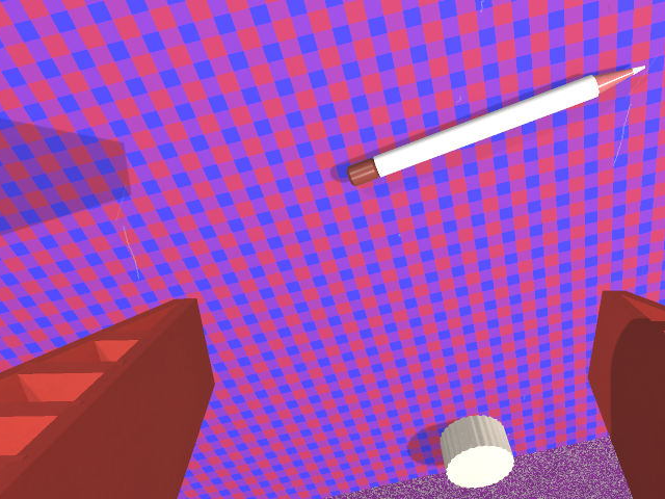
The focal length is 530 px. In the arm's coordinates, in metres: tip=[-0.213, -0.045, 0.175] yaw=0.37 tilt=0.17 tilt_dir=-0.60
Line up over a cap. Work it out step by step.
Cap: at (476, 451)
Where the gripper would land: (364, 115)
Offset right in the image ≈ 0.042 m
Offset up in the image ≈ -0.156 m
Image right, in the arm's axes = (cos(yaw), sin(yaw)) = (cos(0.37), sin(0.37)) = (0.932, 0.362)
Image up, in the arm's axes = (-sin(yaw), cos(yaw)) = (-0.362, 0.932)
Move = offset right × image right + offset up × image up = 0.042 × (0.932, 0.362) + (-0.156) × (-0.362, 0.932) = (0.096, -0.130) m
Goal = tip + move = (-0.213, -0.045) + (0.096, -0.130) = (-0.117, -0.175) m
Length of the move = √(0.096² + (-0.130)²) = 0.162 m
Lined up before the move (within 0.02 m)? 0.162 ≥ 0.02, so no
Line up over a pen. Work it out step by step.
Pen: at (485, 126)
Where the gripper would land: (364, 115)
Offset right in the image ≈ 0.037 m
Offset up in the image ≈ -0.004 m
Image right, in the arm's axes = (cos(yaw), sin(yaw)) = (cos(0.37), sin(0.37)) = (0.932, 0.362)
Image up, in the arm's axes = (-sin(yaw), cos(yaw)) = (-0.362, 0.932)
Move = offset right × image right + offset up × image up = 0.037 × (0.932, 0.362) + (-0.004) × (-0.362, 0.932) = (0.036, 0.010) m
Goal = tip + move = (-0.213, -0.045) + (0.036, 0.010) = (-0.177, -0.035) m
Length of the move = √(0.036² + 0.010²) = 0.037 m
Lined up before the move (within 0.02 m)? 0.037 ≥ 0.02, so no
